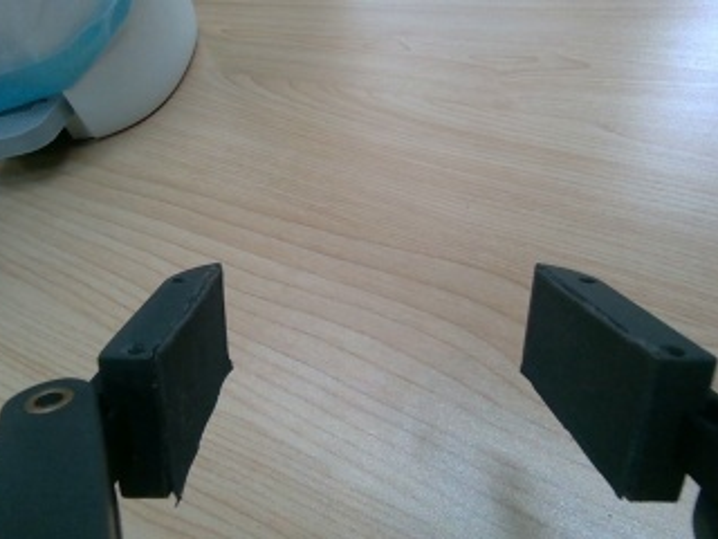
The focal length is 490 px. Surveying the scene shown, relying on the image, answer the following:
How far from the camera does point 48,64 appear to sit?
0.770ft

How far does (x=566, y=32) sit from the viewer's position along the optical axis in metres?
0.279

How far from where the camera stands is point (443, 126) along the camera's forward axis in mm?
239

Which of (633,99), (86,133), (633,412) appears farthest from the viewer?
(86,133)

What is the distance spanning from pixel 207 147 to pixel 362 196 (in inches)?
3.93

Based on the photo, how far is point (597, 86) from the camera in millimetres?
241

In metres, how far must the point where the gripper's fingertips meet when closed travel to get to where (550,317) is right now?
0.038

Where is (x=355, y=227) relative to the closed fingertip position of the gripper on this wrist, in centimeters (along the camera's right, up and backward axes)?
(-0.4, 2.4, -8.9)

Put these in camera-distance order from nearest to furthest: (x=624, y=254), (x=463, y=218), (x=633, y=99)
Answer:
(x=624, y=254), (x=463, y=218), (x=633, y=99)

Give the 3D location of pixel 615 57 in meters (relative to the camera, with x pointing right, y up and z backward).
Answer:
(0.131, 0.109, -0.255)

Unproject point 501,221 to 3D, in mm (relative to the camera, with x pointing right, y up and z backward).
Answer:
(55, 19, -193)

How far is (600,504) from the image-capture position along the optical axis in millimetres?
126

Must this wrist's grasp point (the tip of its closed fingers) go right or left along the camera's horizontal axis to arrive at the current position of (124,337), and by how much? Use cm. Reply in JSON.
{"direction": "left", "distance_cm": 3.8}

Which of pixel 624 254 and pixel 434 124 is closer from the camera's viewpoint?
pixel 624 254

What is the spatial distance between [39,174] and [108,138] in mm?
43

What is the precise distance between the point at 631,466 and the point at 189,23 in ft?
1.185

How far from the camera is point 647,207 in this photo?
0.614 feet

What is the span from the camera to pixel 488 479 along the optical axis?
0.437ft

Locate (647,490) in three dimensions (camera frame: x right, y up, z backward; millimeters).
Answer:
(43, -33, -75)

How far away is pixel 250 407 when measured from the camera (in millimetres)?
156

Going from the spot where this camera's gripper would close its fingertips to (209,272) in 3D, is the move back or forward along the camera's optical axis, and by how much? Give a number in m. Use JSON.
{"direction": "back", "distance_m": 0.017}

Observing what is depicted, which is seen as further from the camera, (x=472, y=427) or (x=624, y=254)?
(x=624, y=254)

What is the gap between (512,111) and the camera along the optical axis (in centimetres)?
23.8

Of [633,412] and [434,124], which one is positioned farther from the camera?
[434,124]

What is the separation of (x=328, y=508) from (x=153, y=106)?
25.4 centimetres

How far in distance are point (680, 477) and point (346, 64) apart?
0.904ft

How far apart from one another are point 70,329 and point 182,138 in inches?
5.01
